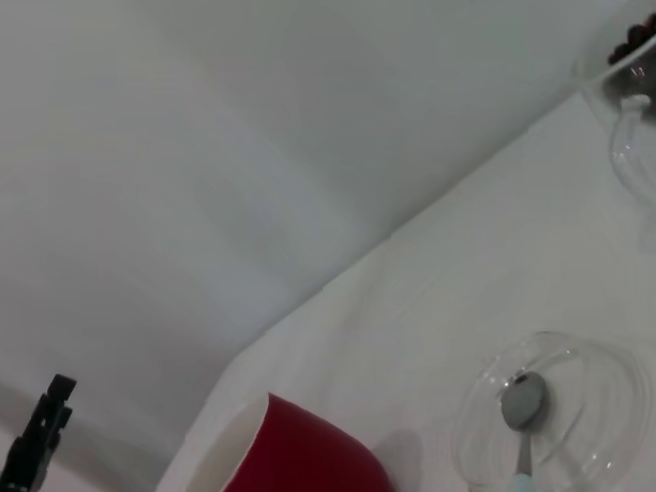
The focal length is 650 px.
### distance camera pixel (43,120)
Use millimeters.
779 mm

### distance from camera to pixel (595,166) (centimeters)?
39.4 cm

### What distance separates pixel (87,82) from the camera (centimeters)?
71.1 cm

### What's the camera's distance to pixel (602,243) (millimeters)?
330 mm

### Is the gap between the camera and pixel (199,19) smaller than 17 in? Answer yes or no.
no

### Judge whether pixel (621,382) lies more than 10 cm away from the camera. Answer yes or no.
yes

